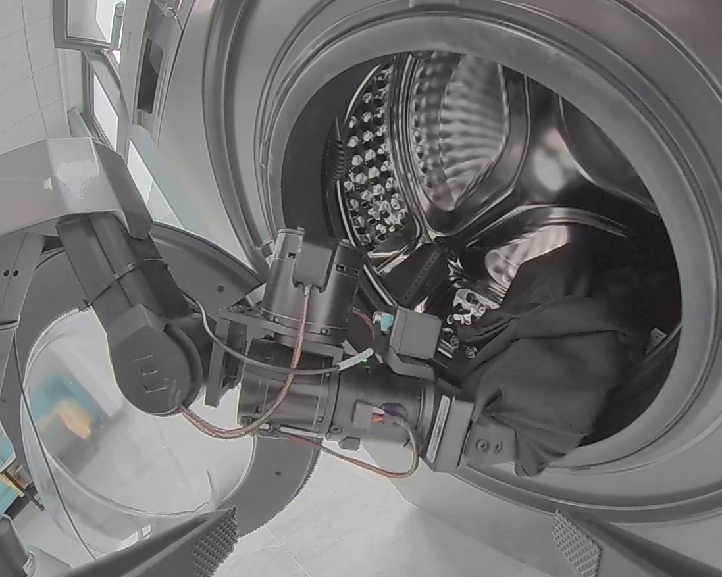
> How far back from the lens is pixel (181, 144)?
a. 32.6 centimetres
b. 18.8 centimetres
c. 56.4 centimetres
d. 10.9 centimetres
a
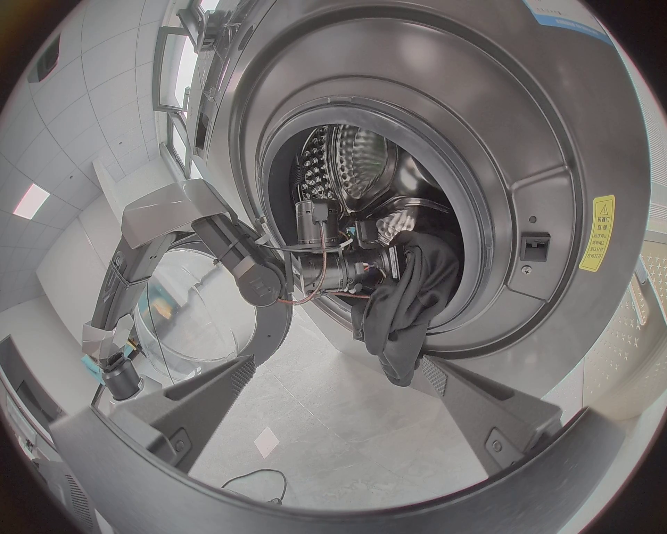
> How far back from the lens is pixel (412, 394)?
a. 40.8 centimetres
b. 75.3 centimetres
a
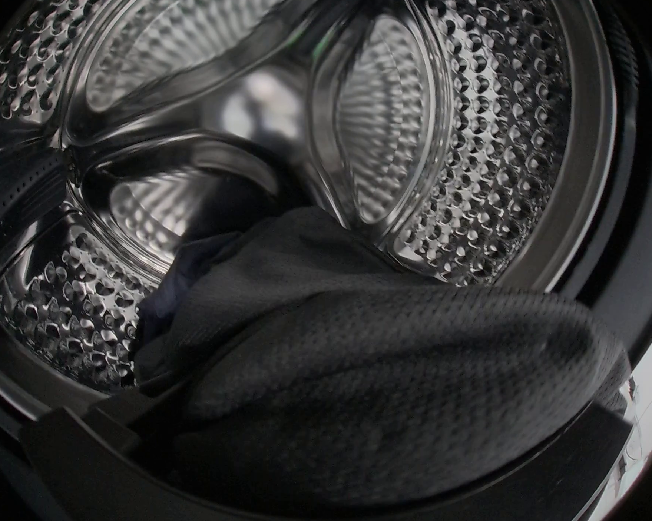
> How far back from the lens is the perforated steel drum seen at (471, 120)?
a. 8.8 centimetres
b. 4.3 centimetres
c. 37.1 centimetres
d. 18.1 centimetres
d
